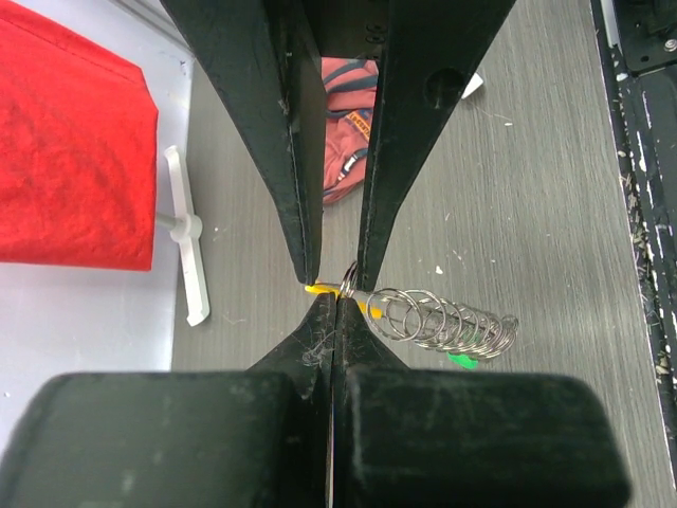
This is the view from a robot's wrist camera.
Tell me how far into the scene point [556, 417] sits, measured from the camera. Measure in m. 0.033
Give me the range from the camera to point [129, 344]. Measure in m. 0.707
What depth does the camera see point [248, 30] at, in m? 0.076
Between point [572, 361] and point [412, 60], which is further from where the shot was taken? point [572, 361]
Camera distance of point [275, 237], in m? 0.644
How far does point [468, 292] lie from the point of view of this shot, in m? 0.461
